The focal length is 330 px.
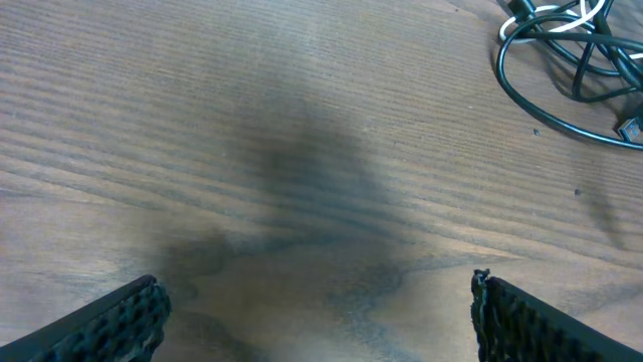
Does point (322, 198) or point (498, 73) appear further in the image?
point (498, 73)

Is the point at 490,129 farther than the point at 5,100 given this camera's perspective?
Yes

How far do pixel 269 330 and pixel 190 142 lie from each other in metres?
0.104

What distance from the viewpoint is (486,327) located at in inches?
3.69

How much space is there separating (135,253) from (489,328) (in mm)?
148

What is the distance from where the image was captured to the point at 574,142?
0.223 m

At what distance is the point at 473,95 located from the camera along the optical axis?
0.221 m

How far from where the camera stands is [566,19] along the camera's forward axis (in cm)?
25.4

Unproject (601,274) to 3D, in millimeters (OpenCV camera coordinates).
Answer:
(165, 55, 192)

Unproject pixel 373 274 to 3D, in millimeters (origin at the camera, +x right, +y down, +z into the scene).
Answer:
(25, 48, 168)

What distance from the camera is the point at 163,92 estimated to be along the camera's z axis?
182mm

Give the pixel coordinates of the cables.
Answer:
(573,60)

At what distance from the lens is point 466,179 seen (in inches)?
7.77

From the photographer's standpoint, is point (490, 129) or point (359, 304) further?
point (490, 129)

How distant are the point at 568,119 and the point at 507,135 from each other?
5.6 cm

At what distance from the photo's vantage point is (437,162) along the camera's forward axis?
0.198 m

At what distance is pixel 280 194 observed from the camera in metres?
0.174

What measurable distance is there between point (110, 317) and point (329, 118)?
0.148 meters
